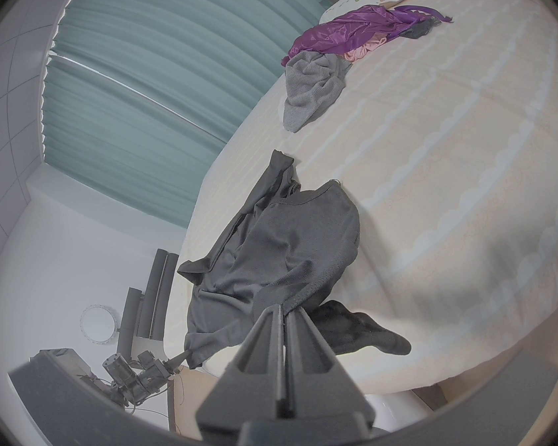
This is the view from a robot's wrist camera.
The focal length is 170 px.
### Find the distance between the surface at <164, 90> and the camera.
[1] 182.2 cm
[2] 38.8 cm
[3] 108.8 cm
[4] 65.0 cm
3

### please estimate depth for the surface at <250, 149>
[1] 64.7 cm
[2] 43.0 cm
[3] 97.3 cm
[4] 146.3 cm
1

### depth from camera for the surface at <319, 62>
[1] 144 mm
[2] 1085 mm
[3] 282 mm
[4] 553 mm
3

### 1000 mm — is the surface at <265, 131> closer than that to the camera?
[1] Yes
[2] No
1

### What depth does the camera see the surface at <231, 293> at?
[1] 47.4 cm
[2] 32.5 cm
2

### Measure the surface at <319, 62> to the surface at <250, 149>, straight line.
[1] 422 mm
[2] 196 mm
1

